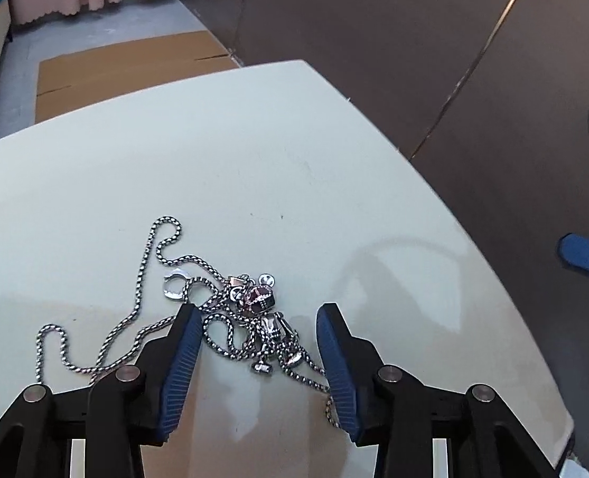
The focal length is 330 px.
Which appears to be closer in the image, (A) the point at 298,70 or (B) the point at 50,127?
(B) the point at 50,127

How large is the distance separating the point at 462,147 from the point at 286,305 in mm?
493

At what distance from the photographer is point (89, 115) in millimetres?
158

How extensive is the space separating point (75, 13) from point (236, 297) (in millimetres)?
1638

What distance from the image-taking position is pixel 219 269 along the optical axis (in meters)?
0.137

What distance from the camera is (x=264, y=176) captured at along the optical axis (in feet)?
0.556

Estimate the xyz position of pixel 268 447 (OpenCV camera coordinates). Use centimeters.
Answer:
(-0.8, 8.0, 10.6)

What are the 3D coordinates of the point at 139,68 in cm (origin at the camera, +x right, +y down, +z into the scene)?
(-48.2, -54.8, 84.9)

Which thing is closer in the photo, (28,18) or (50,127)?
(50,127)

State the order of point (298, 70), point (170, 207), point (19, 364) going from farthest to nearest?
point (298, 70)
point (170, 207)
point (19, 364)

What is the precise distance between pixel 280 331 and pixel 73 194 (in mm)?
118

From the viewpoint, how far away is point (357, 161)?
0.637ft

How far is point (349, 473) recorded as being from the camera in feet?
0.352

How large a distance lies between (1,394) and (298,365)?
127 millimetres

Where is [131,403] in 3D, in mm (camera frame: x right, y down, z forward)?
(-37, 40, 63)

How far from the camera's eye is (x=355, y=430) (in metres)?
0.067

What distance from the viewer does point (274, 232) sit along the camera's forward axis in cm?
15.4

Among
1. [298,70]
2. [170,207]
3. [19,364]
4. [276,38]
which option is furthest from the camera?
[276,38]

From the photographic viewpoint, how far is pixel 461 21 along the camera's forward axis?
38.5 cm

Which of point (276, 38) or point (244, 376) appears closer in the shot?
point (244, 376)

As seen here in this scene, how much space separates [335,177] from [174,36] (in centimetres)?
118.4

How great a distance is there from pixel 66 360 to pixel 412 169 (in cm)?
22.0

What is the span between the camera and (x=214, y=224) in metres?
0.147
